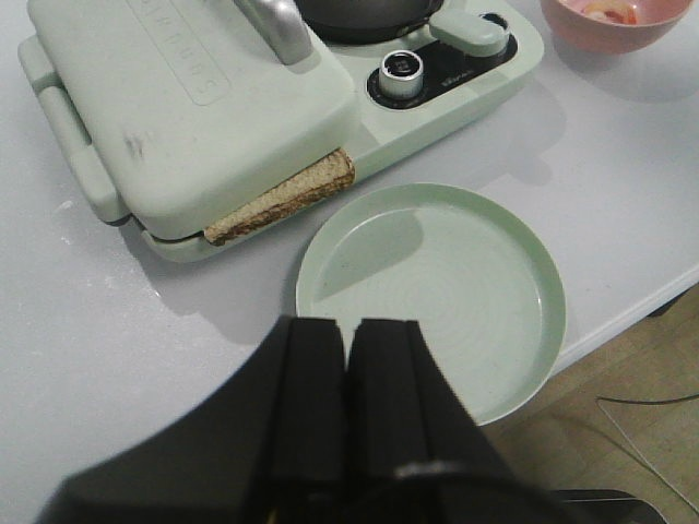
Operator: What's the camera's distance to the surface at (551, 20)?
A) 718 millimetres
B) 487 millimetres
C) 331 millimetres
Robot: B
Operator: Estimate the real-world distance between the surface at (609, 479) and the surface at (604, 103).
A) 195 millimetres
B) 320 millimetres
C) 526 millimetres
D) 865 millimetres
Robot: D
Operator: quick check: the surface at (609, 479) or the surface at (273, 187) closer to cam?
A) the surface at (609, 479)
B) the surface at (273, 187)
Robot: B
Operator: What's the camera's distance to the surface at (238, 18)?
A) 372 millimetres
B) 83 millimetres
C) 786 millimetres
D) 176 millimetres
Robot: A
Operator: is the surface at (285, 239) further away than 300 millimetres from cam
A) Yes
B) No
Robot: A
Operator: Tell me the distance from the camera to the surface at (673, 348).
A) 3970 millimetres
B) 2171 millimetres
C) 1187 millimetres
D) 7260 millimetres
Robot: C
